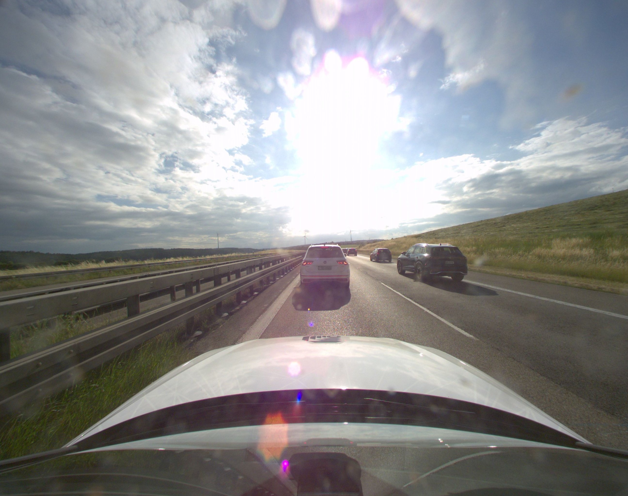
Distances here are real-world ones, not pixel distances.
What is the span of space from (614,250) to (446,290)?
1465 centimetres

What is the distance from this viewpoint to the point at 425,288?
8379 mm

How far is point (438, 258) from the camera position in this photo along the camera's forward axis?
30.9 ft

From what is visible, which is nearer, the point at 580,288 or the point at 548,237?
the point at 580,288

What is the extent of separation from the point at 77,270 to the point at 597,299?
83.3 feet

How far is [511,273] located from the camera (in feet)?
40.5

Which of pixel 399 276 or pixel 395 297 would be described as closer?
pixel 395 297

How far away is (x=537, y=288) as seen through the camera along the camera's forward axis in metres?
8.29

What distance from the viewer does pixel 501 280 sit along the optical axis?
10.4m

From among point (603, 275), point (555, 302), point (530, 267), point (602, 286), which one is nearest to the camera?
point (555, 302)

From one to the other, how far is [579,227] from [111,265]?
167ft

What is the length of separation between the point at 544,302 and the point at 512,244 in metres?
26.5

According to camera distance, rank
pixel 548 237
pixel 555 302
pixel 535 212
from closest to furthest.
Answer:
pixel 555 302 < pixel 548 237 < pixel 535 212

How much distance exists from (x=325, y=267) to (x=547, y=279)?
9799mm

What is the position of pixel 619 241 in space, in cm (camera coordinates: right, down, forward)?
(2255, -38, 1761)

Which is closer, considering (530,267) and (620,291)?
(620,291)

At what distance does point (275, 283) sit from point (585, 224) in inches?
1670

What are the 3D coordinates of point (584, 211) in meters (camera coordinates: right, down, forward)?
(48.48, -6.33, 42.73)

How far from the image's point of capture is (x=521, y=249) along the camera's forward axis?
23.6 meters

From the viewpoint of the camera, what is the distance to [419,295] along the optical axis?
7195 mm

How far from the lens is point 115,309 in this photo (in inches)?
114

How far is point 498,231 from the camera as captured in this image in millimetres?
44191

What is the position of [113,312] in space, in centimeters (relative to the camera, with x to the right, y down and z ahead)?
(-263, 84, 302)
